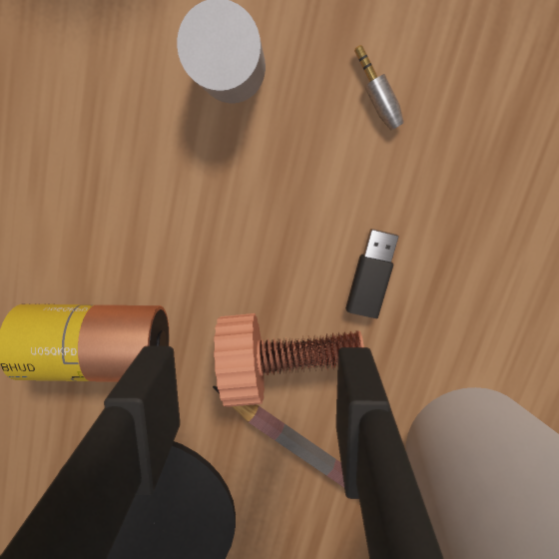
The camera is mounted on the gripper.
Estimate, in the real 3D scene, the distance from the plug @ (380, 93) to point (376, 279).

0.075m

Compute the depth of the plug @ (380, 93) in camera coordinates.

0.175m

When you look at this photo, can you tell me which of the two, the cup @ (487, 476) or the pencil @ (291, 440), is positioned farther away from the camera that took it?

the pencil

Which is nearest the camera out of point (347, 558) and the USB stick @ (372, 275)?

the USB stick @ (372, 275)

Looking at this photo, what's the depth of the cylinder @ (222, 50)?

0.149m

How far does the camera sit from the bolt @ (261, 357)?

0.187m

What's the additional depth of point (207, 330) compared with the battery @ (78, 340)?

0.031m

Depth estimate for the coaster @ (180, 513), please.

0.232m

